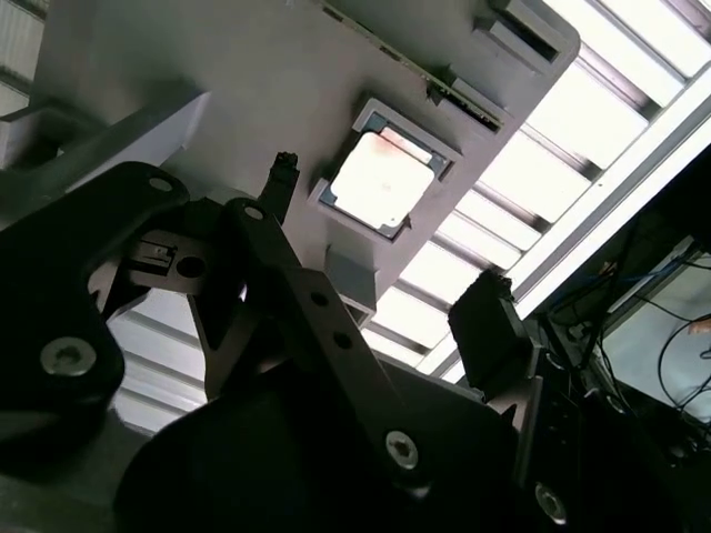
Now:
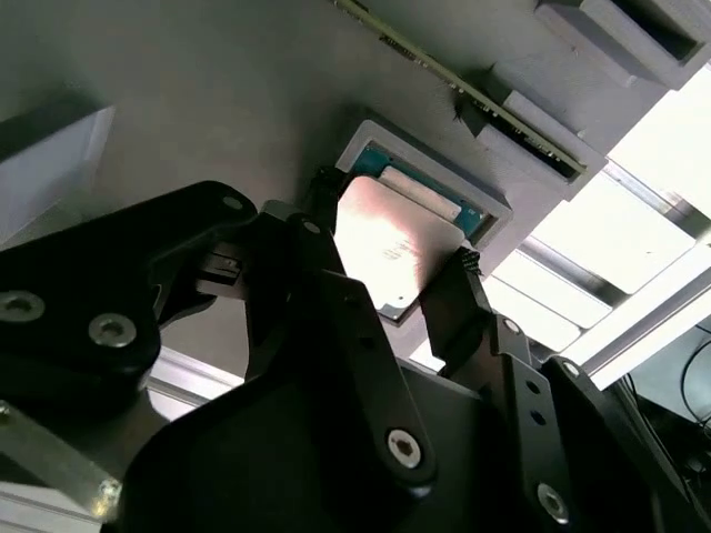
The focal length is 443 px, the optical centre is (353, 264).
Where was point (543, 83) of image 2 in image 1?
[480, 76]
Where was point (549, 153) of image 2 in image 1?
[481, 116]
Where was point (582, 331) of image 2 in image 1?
[522, 253]
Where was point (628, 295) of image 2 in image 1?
[551, 224]
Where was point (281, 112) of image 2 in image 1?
[318, 94]
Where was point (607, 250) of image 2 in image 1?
[533, 190]
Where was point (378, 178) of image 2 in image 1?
[379, 134]
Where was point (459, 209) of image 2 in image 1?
[430, 156]
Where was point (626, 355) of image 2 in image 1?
[556, 271]
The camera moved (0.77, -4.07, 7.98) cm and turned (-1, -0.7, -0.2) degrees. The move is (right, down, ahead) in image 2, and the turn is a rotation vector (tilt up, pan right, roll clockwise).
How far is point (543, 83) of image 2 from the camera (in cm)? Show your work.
Match in image 1: (480, 76)
Lens distortion: small
With the camera's turn undone = (480, 76) rotated by (1, 0.7, 0.2) degrees = (488, 67)
Parallax in x = 488 - 543 = -55 px
Pixels from centre = 488 - 353 = 135 px
Depth = (focal length × move right - pixels from centre × move ahead) / parallax = (443 × 0.77 - 135 × 7.98) / (-55) = (341.11 - 1077.3) / (-55) = -736.19 / (-55) = 13.4 cm
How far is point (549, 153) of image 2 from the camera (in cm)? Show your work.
Match in image 1: (481, 116)
Lens distortion: small
With the camera's turn undone = (481, 116) rotated by (1, 0.7, 0.2) degrees = (488, 107)
Parallax in x = 488 - 549 = -61 px
Pixels from centre = 488 - 353 = 135 px
Depth = (focal length × move right - pixels from centre × move ahead) / parallax = (443 × 0.77 - 135 × 7.98) / (-61) = (341.11 - 1077.3) / (-61) = -736.19 / (-61) = 12.1 cm
